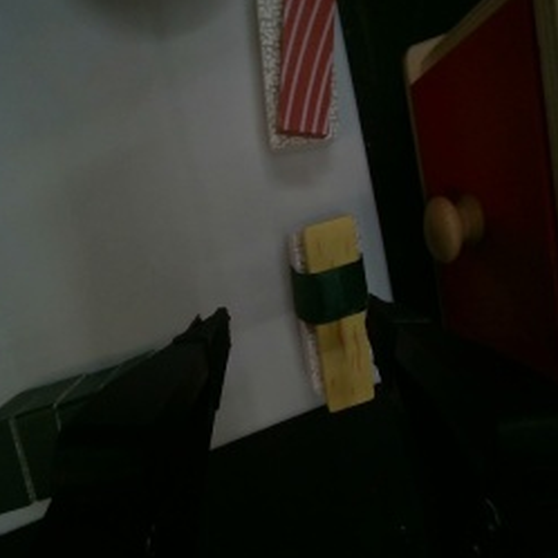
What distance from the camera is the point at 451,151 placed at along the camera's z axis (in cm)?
16.9

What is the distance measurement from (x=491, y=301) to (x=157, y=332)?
0.579 ft

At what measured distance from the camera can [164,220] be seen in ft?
0.665

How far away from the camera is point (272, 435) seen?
220 mm

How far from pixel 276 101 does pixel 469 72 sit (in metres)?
0.086

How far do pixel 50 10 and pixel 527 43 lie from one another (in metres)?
0.226

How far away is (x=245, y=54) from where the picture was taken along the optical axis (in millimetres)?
198

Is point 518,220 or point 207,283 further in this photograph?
point 207,283

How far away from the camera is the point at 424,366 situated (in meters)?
0.098

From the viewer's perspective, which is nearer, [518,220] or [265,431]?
[518,220]

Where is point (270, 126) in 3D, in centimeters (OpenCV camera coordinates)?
(-0.5, -5.8, 18.0)

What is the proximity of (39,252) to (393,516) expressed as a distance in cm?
24.8

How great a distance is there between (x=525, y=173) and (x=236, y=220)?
139 millimetres

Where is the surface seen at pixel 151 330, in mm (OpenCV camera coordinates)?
(-75, 23, 207)

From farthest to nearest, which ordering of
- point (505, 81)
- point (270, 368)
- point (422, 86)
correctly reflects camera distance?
point (270, 368) > point (422, 86) > point (505, 81)

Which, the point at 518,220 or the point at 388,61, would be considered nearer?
the point at 518,220

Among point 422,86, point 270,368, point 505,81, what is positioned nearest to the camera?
point 505,81

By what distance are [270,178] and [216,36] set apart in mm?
66

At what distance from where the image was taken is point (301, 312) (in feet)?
0.624

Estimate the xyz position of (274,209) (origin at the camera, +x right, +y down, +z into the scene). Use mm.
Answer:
(-3, -30, 206)

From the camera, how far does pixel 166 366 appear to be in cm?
9.7

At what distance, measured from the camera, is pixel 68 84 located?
0.194 metres

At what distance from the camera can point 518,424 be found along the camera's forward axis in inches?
2.80
